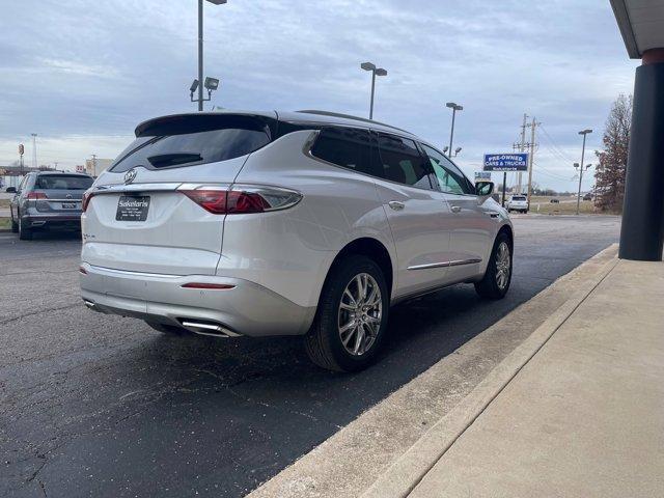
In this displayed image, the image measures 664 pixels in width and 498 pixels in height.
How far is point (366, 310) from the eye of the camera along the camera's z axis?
13.0 ft

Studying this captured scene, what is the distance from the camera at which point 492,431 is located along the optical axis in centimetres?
281

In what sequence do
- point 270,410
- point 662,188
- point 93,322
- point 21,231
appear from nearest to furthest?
point 270,410
point 93,322
point 662,188
point 21,231

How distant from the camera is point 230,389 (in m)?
3.62

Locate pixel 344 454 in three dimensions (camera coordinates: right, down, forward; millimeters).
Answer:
(63, 1008, 2660)

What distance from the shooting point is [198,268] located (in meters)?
3.20

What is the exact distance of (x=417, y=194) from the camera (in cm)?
465

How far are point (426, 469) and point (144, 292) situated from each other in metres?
1.98

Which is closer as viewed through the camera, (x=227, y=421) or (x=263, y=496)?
(x=263, y=496)

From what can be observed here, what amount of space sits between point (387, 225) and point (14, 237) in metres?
13.1

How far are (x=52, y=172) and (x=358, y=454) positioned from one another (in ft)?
41.2

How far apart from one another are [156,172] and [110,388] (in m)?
1.46

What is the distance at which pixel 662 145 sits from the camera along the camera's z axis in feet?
31.8

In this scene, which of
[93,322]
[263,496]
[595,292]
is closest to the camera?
[263,496]

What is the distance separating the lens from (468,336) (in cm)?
500

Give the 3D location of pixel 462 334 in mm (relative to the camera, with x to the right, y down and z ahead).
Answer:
(1213, 798, 5066)

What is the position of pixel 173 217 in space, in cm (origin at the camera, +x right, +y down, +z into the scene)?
(-97, -19, 332)

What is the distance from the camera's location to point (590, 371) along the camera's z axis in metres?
3.74

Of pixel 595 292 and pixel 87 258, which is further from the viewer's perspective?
pixel 595 292

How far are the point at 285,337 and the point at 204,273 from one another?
181cm

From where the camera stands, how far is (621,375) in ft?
12.2

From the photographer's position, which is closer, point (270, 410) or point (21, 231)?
point (270, 410)

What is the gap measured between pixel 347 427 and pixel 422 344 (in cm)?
191
